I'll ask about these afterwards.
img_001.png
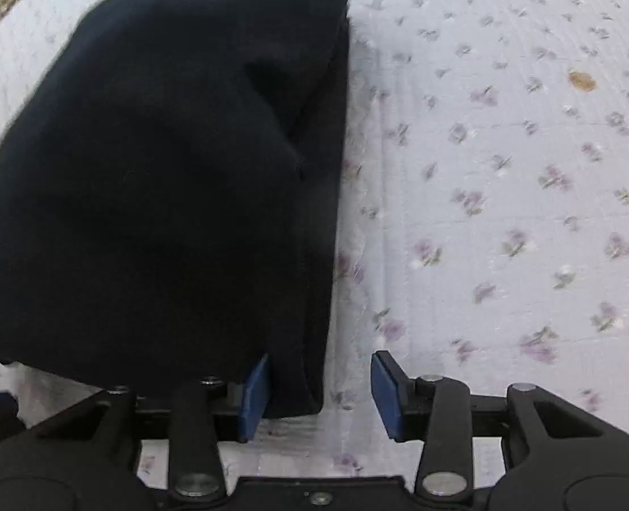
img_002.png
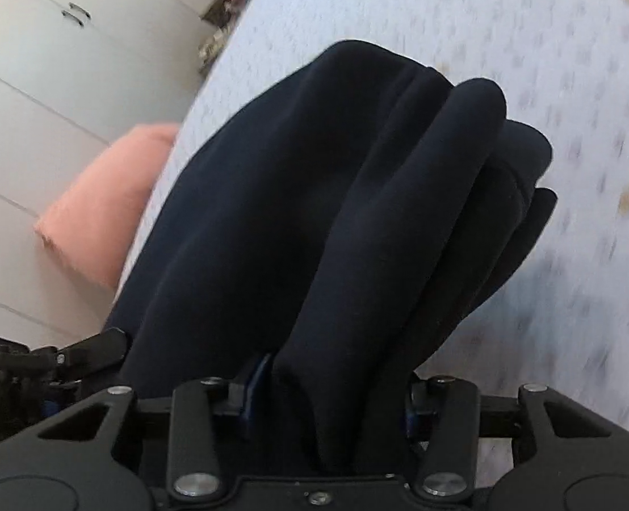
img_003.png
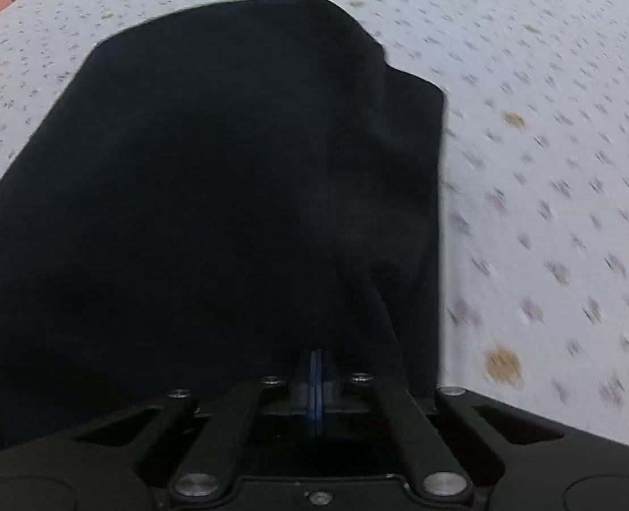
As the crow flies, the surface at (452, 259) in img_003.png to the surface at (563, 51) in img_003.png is 16.1 inches.
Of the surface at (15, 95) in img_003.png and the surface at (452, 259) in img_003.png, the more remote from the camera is the surface at (15, 95) in img_003.png.
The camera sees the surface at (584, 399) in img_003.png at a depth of 7.7 inches.
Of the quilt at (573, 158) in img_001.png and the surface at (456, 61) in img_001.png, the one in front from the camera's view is the quilt at (573, 158) in img_001.png.
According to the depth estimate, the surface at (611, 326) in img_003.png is 8.7 inches from the camera.
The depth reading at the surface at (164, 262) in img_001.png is 6.6 inches.
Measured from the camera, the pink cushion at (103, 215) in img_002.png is 44.2 inches away.
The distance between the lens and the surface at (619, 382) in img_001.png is 5.5 inches.
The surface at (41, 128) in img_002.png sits 54.1 inches from the camera.
